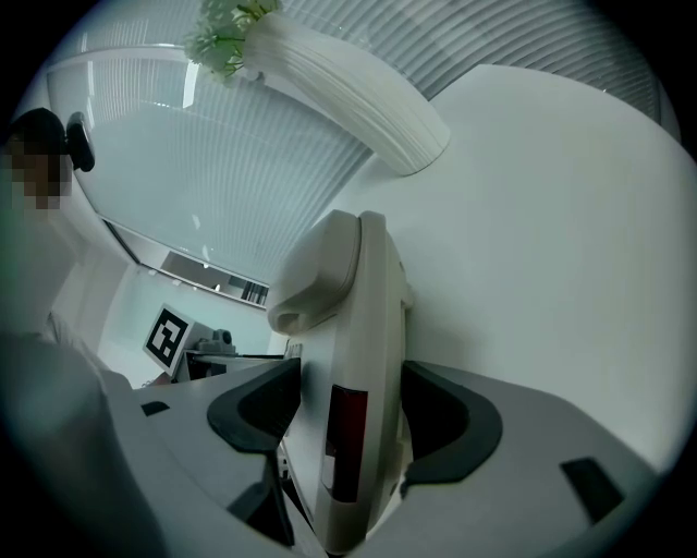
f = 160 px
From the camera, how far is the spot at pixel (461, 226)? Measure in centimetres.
Somewhere near 9.7 centimetres.
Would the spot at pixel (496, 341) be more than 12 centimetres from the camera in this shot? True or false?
False
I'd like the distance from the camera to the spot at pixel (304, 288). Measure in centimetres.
Depth: 7.0 centimetres.
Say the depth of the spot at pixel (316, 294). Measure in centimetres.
Somewhere near 7.2 centimetres.
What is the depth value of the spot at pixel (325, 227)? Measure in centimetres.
Estimated at 7.5 centimetres.
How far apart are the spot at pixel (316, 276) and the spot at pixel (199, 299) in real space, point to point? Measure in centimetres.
Roughly 202.2 centimetres.
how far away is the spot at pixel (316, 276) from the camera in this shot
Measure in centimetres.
Looks like 6.7 centimetres.
